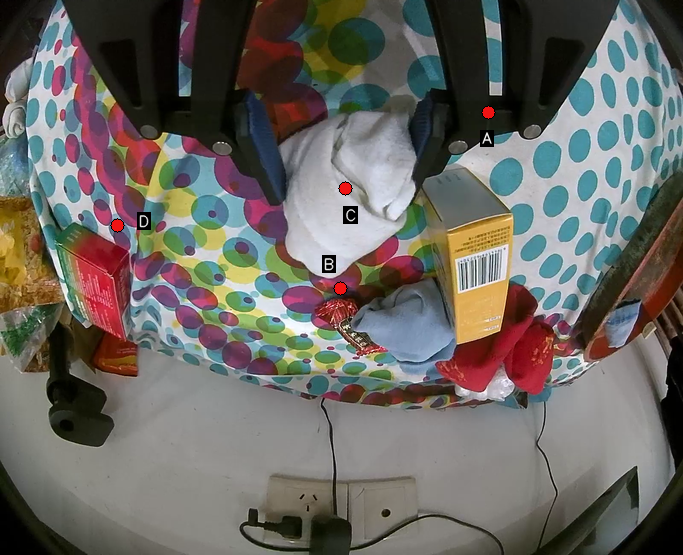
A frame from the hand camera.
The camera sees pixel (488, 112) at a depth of 6.1 cm.
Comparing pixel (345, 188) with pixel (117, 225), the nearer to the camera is pixel (345, 188).
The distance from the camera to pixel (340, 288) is 18.0 cm.
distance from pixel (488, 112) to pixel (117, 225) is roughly 22.6 cm
